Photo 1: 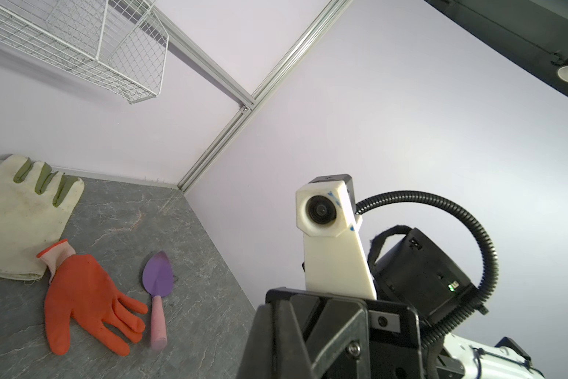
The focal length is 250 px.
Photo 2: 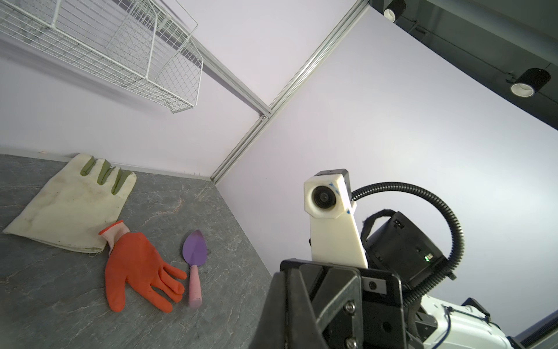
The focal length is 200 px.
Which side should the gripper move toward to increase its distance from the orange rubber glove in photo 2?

right

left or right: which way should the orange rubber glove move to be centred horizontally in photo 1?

right

